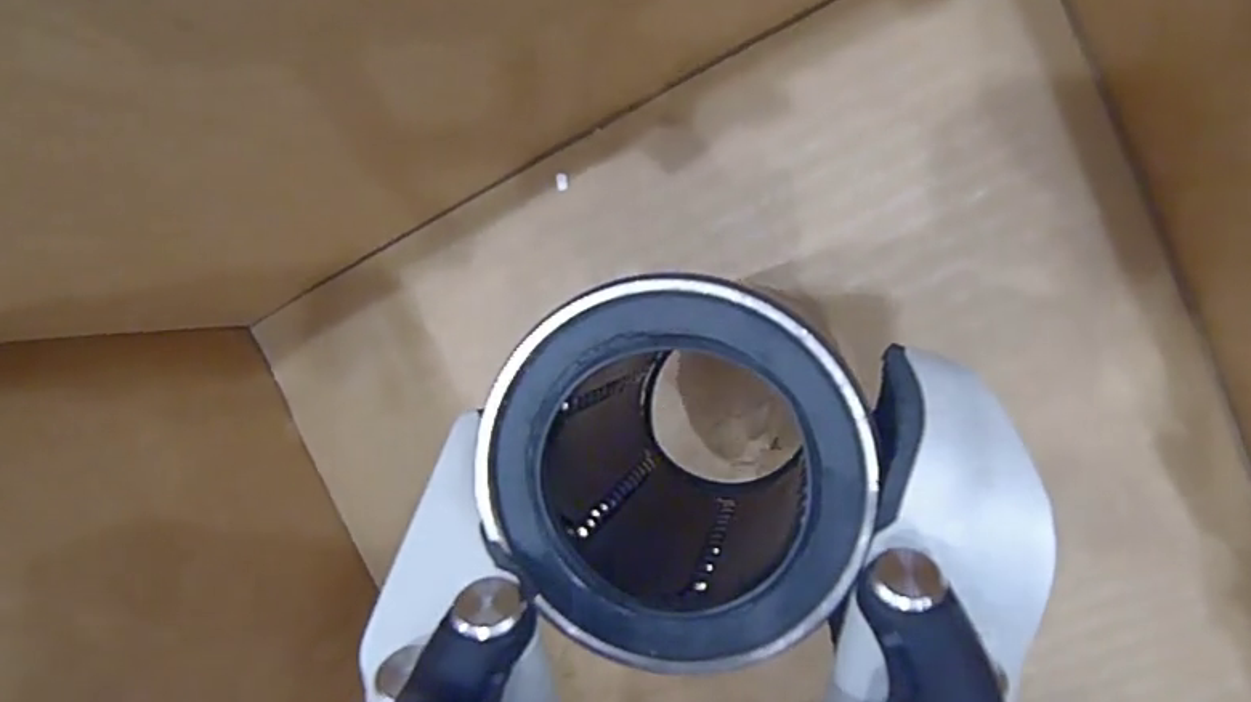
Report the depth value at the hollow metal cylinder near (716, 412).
18.5 centimetres.

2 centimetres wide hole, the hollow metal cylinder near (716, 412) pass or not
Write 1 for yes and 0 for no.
0

